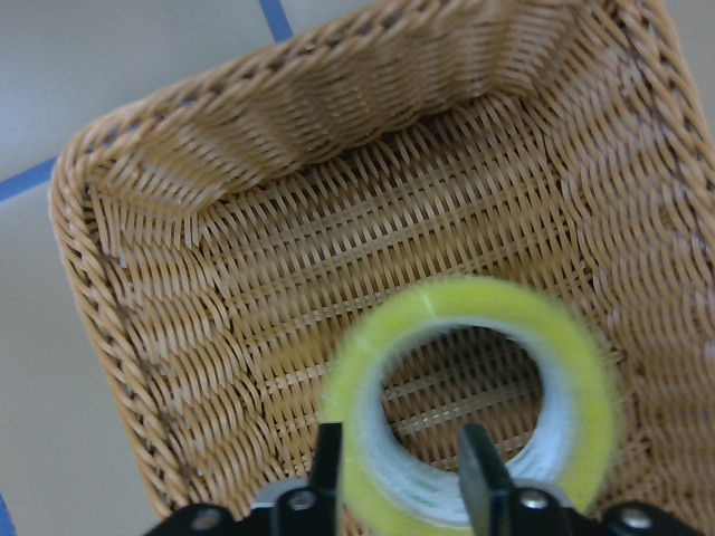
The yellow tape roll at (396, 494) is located 5.5 centimeters from the end effector's fingertips.
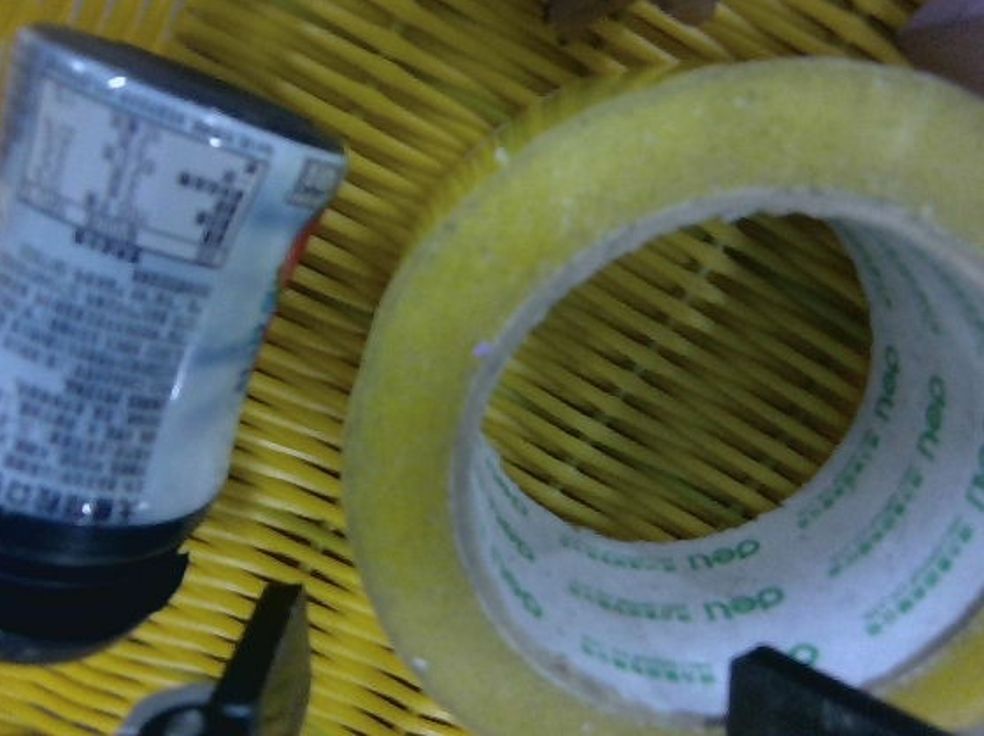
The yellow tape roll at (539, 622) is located 2.4 centimeters from the end effector's fingertips.
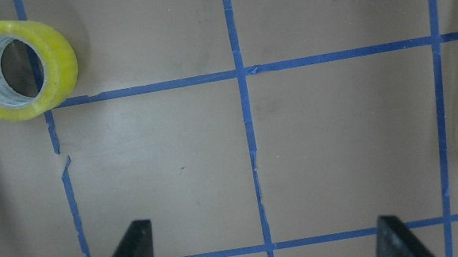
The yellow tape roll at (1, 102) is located 38.2 centimeters from the end effector's fingertips.
